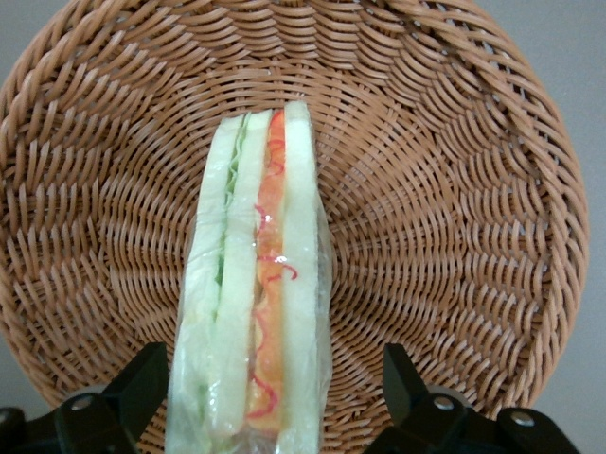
Compared with the jaws, is the reddish-brown wicker basket at (454, 189) on the left or the right?
Right
Distance of the sandwich at (256, 284) from the gripper fingertips?
Approx. 4.8 cm
From the fingertips, how far forward (along the gripper axis) is the reddish-brown wicker basket at (454, 189)?
Approx. 5.2 cm
